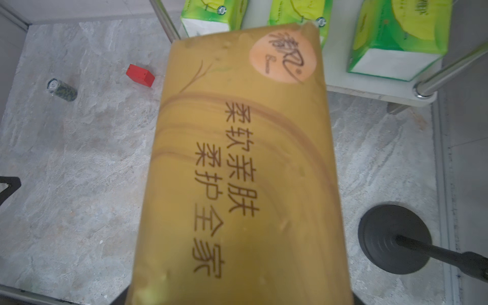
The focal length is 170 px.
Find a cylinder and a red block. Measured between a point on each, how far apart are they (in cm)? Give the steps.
Cylinder: at (62, 89), depth ≈ 45.9 cm
Red block: at (140, 75), depth ≈ 43.4 cm
Difference in the image plane ≈ 22.5 cm
Depth difference = 45.9 − 43.4 = 2.5 cm
Straight-line distance = √(difference in the image plane² + depth difference²) = √(22.5² + 2.5²) = 22.6 cm
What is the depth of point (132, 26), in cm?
50.4
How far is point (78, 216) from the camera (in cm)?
42.7
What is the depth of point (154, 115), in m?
0.442
